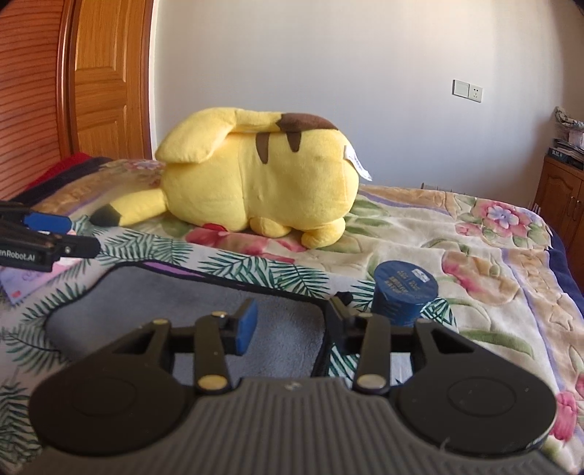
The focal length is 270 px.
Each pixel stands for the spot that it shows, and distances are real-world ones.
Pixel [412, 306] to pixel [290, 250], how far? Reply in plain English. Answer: Just about 25.6 cm.
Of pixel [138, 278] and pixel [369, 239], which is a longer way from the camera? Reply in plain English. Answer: Pixel [369, 239], it's more distant.
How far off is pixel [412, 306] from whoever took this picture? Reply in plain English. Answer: 22.3 cm.
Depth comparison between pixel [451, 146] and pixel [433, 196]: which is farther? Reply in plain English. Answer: Pixel [451, 146] is deeper.
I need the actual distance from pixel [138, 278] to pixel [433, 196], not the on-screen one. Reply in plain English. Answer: roughly 66.9 cm
